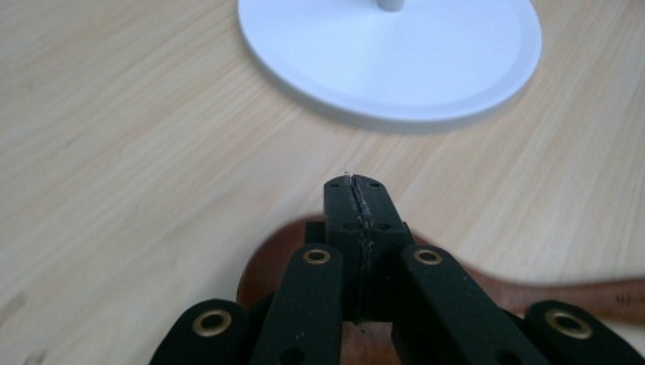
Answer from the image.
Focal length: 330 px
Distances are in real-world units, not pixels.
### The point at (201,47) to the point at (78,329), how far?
0.168 m

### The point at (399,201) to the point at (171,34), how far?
0.183 m

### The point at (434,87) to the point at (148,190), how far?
0.168 m

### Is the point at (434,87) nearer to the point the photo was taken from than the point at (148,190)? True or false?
false

